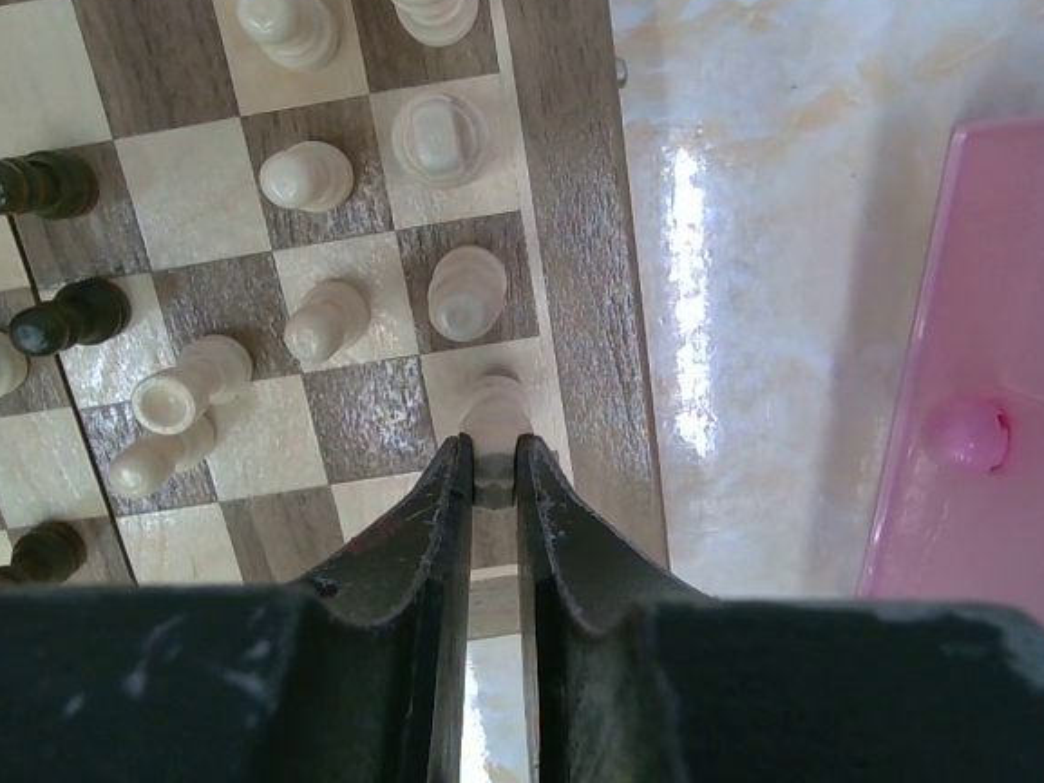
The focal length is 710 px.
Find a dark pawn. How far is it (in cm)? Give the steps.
Location: (87, 313)
Endpoints: (12, 338), (127, 299)
Span in pixels = √((127 - 12)² + (338 - 299)²) = 121 px
Actual span ≈ 2.7 cm
Distance from the camera = focal length × actual span / span in pixels = 710 × 2.7 / 121 = 15.8 cm
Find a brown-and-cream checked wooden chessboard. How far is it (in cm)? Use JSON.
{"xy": [91, 40], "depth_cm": 15.5}
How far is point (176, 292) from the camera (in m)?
0.170
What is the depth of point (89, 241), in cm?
16.6
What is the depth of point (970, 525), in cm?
17.4
